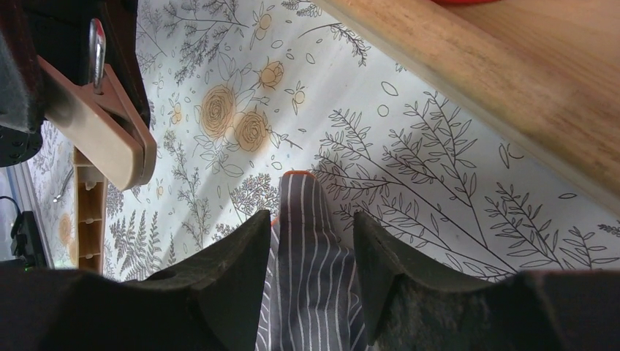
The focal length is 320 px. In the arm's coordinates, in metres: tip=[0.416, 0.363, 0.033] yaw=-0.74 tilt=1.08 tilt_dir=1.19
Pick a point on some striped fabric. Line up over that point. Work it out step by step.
Striped fabric: at (311, 311)
Where the gripper would land: (330, 215)
Gap right in the picture ~ -0.008 m
Gap up in the picture ~ -0.048 m
Picture right, in the arm's axes = (cos(yaw), sin(yaw)) = (cos(-0.74), sin(-0.74)) = (0.738, -0.674)
Picture up, in the arm's axes = (-sin(yaw), cos(yaw)) = (0.674, 0.738)
Move = gap right * picture right + gap up * picture up = -0.008 * (0.738, -0.674) + (-0.048) * (0.674, 0.738) = (-0.038, -0.030) m
Goal = tip + move = (0.416, 0.363) + (-0.038, -0.030) = (0.378, 0.333) m
Length of the move = sqrt((-0.038)**2 + (-0.030)**2) = 0.048 m
Lined up before moving (within 0.02 m)? 0.048 >= 0.02, so no
